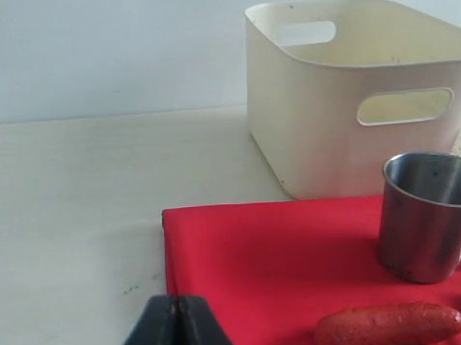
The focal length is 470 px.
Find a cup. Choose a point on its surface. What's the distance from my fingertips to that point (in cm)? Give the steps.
Where the fingertips would meet: at (182, 329), depth ~ 12.0 cm
Cup: at (428, 216), depth ~ 34.3 cm
Ahead = object depth - fingertip depth = 34.3 - 12.0 = 22.3 cm
Right of the fingertips ~ 17.9 cm
Down from the fingertips ~ -2.2 cm
Total distance = sqrt(ahead**2 + right**2 + down**2) = sqrt(22.3**2 + 17.9**2 + (-2.2)**2) = 28.7 cm
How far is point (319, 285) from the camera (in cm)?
37.4
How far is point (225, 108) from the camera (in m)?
0.703
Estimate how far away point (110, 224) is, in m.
0.470
